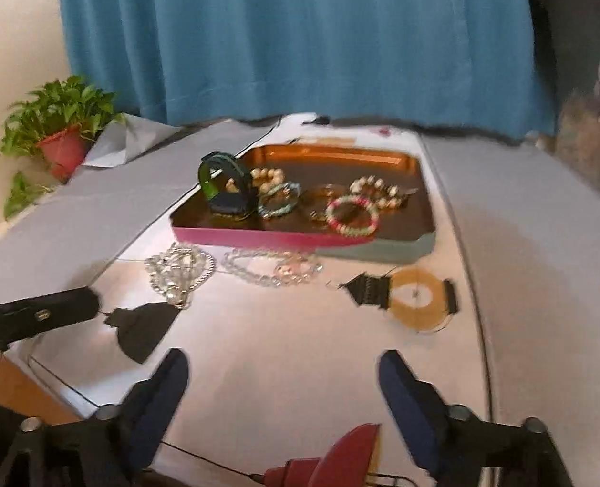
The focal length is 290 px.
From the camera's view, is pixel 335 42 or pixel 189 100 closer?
pixel 335 42

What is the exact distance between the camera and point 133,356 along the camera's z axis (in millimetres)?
158

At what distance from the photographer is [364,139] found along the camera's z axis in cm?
52.4

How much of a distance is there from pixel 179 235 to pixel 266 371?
0.557ft

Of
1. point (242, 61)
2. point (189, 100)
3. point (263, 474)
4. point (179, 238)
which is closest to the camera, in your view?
point (263, 474)

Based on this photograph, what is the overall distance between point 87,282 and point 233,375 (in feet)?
0.635

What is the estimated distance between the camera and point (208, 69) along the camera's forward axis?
0.652 m

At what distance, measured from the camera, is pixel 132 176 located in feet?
1.652

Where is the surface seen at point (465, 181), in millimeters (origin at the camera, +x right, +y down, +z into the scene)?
(223, -87, 346)

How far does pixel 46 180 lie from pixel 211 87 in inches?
22.00

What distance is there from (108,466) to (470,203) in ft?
1.179

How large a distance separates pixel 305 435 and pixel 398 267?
14.0cm

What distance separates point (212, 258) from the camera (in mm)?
239

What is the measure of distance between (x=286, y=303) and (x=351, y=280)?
0.049 meters

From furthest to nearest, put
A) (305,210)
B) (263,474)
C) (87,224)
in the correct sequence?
(87,224), (305,210), (263,474)

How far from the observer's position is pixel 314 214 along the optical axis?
0.926 feet

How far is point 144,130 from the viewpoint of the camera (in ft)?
2.067

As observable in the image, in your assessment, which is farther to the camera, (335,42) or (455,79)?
(335,42)

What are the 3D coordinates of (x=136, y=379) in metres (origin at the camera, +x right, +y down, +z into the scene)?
(-0.098, 0.080, 0.143)

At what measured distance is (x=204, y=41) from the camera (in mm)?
602

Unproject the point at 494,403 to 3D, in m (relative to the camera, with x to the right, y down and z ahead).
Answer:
(0.106, 0.081, 0.114)

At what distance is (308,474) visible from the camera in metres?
0.099

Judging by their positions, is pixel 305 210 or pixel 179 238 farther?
pixel 305 210
